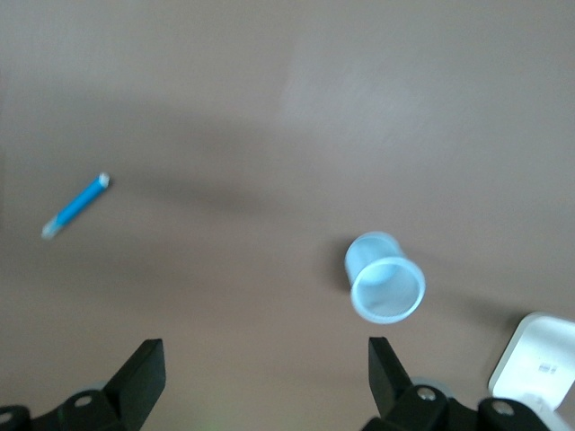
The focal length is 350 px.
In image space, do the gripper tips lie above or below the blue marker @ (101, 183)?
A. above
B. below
B
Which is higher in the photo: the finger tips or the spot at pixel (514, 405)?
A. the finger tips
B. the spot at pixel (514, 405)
A
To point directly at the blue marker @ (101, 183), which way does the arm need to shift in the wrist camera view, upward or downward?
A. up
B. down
A
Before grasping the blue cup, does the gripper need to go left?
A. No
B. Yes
A
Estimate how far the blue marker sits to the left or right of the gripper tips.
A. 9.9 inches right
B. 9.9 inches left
B
